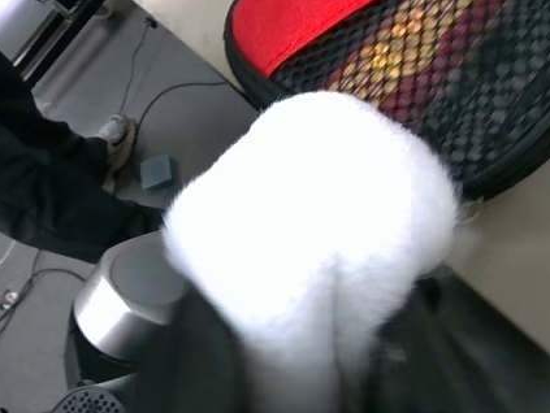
Prompt: If you stretched a string from the white padded cover at <308, 291> straight to pixel <363, 75>, how long would it be? Say it as you would aloud.
Response: Thirteen centimetres.

Prompt: Is pixel <350, 8> more remote from the camera than pixel <429, 347>?
Response: Yes.

Prompt: Do you think pixel <494, 16> or the white padded cover at <308, 291> is closer to the camera?
Response: The white padded cover at <308, 291>.

Prompt: For this image, determine the depth of pixel <467, 113>. Say it as you would aloud.
Response: Sixteen centimetres.

Prompt: Can you tell me whether pixel <525, 9> or pixel <362, 164> is closer to the camera?
Response: Pixel <362, 164>.

Prompt: depth of pixel <363, 75>
Say it as you would aloud.
Response: Eighteen centimetres.

Prompt: How far is it from pixel <350, 8> over to pixel <429, 347>? Say it as you would aloud.
Response: Fifteen centimetres.

